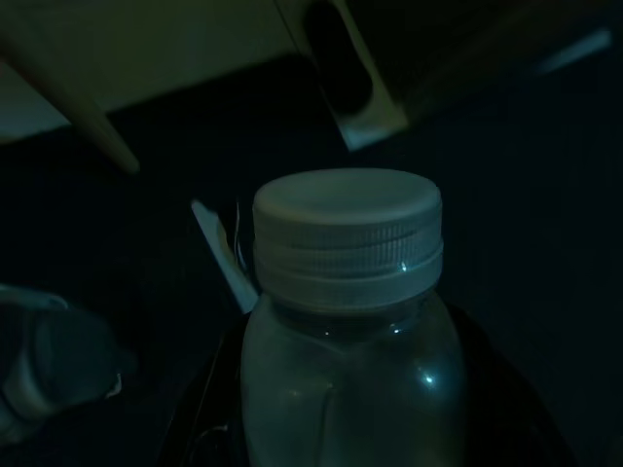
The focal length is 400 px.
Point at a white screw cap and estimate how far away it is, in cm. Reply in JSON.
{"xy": [346, 239], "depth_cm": 6.2}
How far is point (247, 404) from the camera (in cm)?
7.2
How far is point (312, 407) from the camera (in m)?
0.069
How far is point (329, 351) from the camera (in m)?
0.069
